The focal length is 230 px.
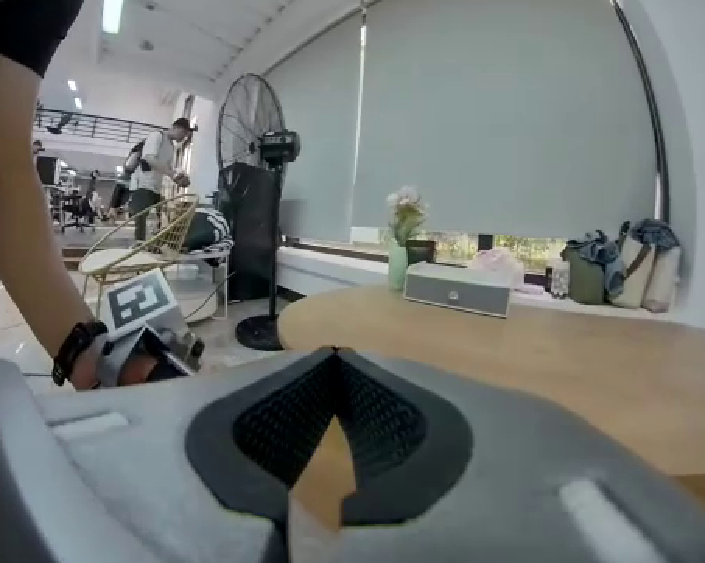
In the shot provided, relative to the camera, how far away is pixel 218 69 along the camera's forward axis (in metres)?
1.774

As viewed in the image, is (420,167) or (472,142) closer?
(472,142)

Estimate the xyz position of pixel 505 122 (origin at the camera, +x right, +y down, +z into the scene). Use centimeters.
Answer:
(78.4, -75.7, 89.1)

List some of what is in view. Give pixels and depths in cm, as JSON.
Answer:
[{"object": "vase", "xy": [399, 252], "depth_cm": 66.5}, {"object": "grey box", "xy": [456, 290], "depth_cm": 52.5}]

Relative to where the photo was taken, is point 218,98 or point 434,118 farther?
point 218,98

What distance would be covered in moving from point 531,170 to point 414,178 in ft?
2.006

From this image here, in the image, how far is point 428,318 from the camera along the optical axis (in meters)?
0.491

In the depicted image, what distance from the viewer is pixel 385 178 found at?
1.332 metres

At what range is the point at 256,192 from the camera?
1.275 meters

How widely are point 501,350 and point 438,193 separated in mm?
1034

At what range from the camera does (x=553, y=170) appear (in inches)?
32.49

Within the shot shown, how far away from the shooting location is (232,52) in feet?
5.148

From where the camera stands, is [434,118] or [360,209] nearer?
[434,118]

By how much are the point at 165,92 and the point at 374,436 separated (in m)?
4.064

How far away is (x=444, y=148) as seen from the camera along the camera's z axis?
1.097 m

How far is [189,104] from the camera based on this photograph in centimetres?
224.4

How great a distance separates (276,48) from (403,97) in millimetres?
1524

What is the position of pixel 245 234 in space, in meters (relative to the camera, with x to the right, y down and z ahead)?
(-0.642, -0.269, 1.299)
